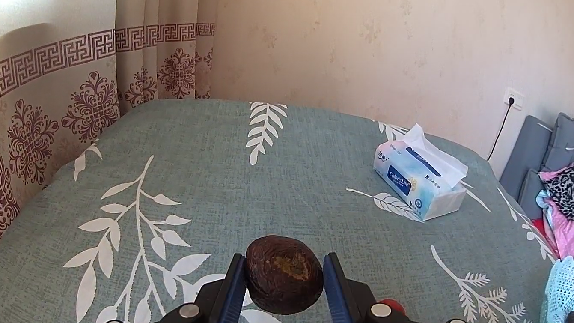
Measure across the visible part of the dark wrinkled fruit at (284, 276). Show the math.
Actual size ≈ 3.7 cm
Opposite edges: (284, 236), (284, 315)
Apparent size = 315 − 236 = 79 px
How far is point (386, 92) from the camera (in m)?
1.032
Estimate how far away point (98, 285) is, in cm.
17.5
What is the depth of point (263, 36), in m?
0.910
